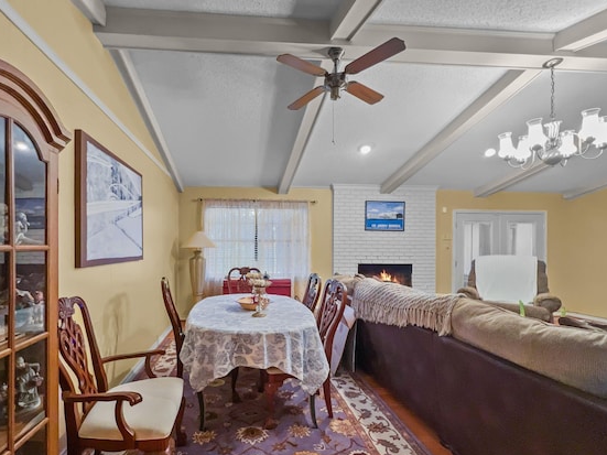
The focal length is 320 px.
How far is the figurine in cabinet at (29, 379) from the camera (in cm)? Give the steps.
Edges: (24, 357), (21, 408)
True size ≈ 17.1 cm
Size in the image = √((24 − 21)² + (408 − 357)²) = 51 px
Distance = focal length × true size ÷ size in the image = 320 × 17.1 ÷ 51 = 107.3 cm
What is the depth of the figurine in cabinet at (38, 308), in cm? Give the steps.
Edges: (39, 290), (39, 326)
True size ≈ 12.5 cm
Size in the image = 326 − 290 = 36 px
Distance = focal length × true size ÷ size in the image = 320 × 12.5 ÷ 36 = 111.1 cm
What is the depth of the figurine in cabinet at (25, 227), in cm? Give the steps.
Edges: (21, 211), (21, 244)
True size ≈ 10.4 cm
Size in the image = 244 − 211 = 33 px
Distance = focal length × true size ÷ size in the image = 320 × 10.4 ÷ 33 = 100.8 cm
